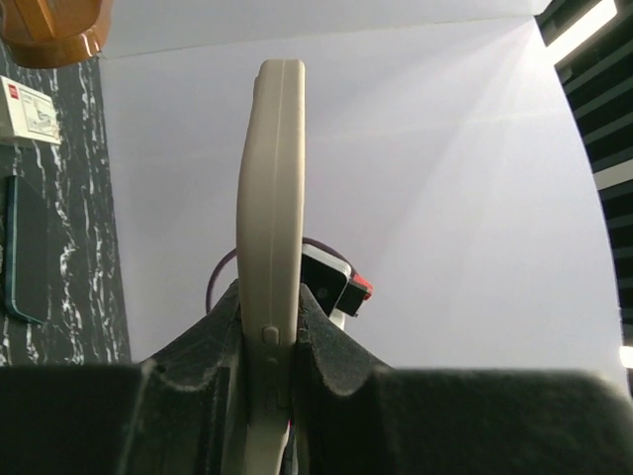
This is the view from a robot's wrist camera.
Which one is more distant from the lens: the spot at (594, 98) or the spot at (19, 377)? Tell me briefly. That's the spot at (594, 98).
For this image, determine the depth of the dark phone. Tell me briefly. About 40.1 cm from the camera.
